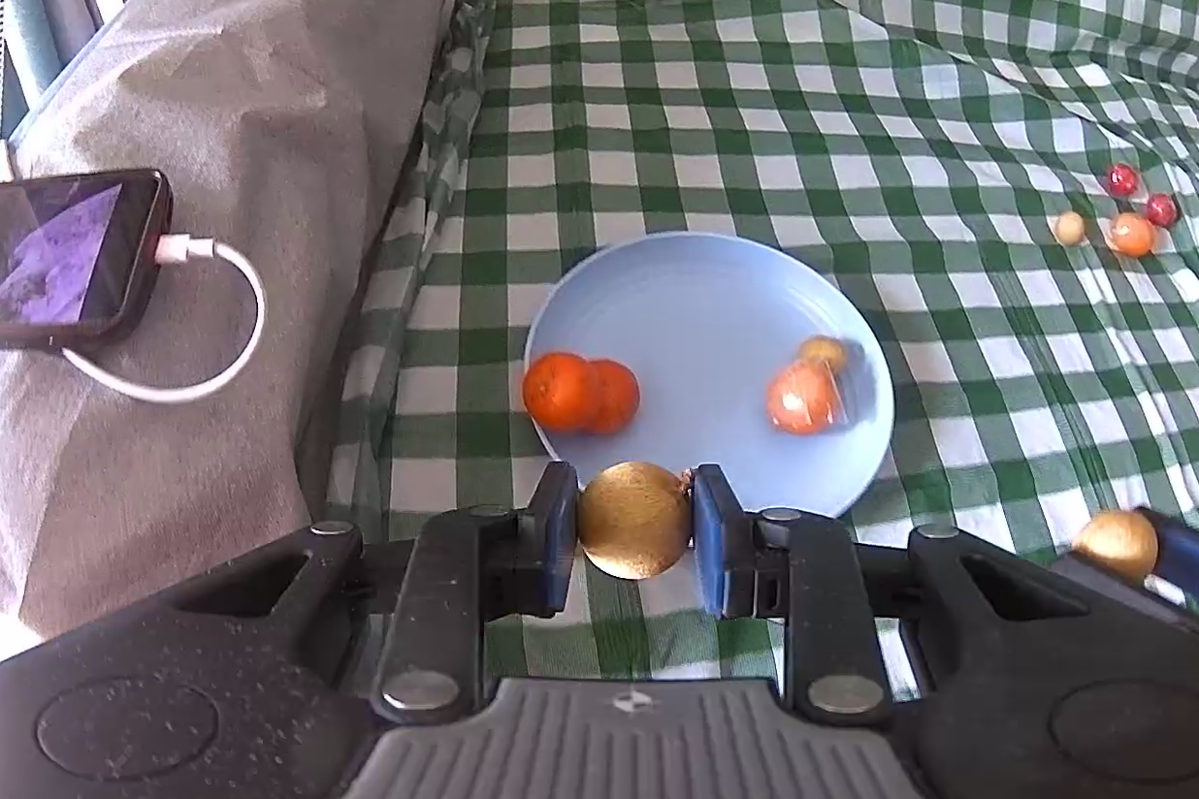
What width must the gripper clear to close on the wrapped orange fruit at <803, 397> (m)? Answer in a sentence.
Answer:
The wrapped orange fruit at <803, 397> is approximately 0.039 meters in width.
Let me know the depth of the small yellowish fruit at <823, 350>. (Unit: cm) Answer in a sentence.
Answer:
In this image, the depth of the small yellowish fruit at <823, 350> is roughly 39.1 centimeters.
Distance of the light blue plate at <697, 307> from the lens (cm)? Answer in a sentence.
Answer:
Along the camera's viewing axis, the light blue plate at <697, 307> is 42.2 centimeters out.
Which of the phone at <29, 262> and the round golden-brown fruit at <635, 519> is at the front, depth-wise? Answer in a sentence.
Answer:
Looking at the phone at <29, 262> and the round golden-brown fruit at <635, 519>, the camera sits closer to the round golden-brown fruit.
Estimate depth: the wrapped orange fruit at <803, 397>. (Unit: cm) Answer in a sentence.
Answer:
The z-distance from the camera to the wrapped orange fruit at <803, 397> is 36.1 centimeters.
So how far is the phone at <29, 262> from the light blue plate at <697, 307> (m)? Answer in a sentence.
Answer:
From the phone at <29, 262> to the light blue plate at <697, 307> it is 0.345 meters.
